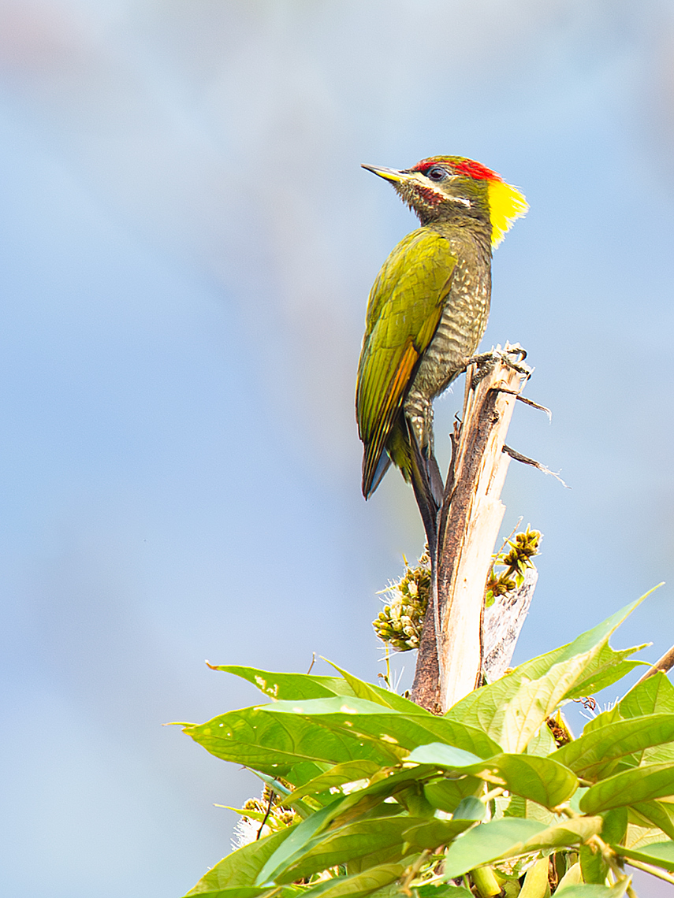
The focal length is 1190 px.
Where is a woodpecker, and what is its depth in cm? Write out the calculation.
Position in the image: (429, 307)
Edges: (366, 499), (469, 159)
Span in the image = √((469 − 366)² + (499 − 159)²) = 355 px
Physical span ≈ 17.3 cm
Depth = focal length × physical span / span in the image = 1190 × 17.3 / 355 = 58.0 cm
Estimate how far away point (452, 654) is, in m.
0.44
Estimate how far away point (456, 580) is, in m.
0.46
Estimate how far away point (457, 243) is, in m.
0.60
